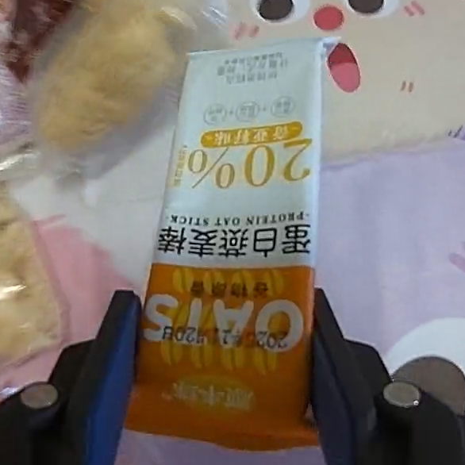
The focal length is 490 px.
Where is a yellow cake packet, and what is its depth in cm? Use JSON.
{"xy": [226, 326], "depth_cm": 10.3}
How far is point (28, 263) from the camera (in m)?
0.213
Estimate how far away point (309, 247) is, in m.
0.106
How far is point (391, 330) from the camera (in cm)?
18.8
